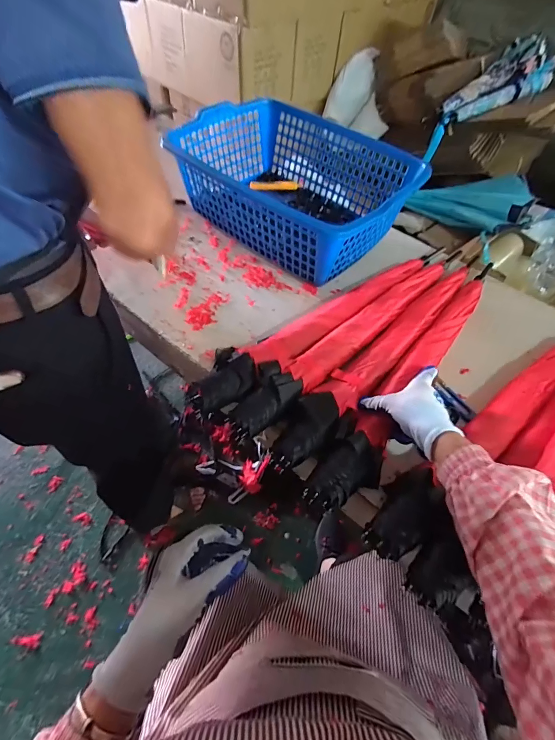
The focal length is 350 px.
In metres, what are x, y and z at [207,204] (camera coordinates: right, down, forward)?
(-0.148, -0.350, 0.743)

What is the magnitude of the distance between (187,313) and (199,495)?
0.709 metres

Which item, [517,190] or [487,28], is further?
[487,28]

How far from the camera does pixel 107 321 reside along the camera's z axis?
0.489 metres

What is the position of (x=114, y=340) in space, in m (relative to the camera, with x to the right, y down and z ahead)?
(-0.236, -0.042, 0.509)

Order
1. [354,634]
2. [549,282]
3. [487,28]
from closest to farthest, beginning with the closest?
1. [354,634]
2. [549,282]
3. [487,28]

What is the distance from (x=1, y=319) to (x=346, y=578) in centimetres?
64.8

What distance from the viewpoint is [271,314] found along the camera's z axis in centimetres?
67.4

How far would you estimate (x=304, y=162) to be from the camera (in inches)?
34.58

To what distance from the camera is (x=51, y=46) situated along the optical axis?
31.0 centimetres

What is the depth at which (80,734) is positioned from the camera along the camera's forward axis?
0.271 meters

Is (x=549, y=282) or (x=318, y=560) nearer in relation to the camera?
(x=318, y=560)

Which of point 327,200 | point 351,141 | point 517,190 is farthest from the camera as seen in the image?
point 517,190

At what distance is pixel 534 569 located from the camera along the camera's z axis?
279 millimetres

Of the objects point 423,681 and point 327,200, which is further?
point 327,200

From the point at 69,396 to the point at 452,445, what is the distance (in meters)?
0.513

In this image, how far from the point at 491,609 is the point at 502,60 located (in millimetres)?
1809

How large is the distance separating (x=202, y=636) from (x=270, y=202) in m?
0.688

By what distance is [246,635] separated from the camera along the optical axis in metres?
0.510

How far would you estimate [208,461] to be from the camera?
3.988 feet

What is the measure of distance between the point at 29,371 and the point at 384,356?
50.3 cm

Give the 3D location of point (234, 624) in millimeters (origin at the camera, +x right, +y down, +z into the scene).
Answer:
(-65, 380, 526)

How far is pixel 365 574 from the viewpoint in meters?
0.632
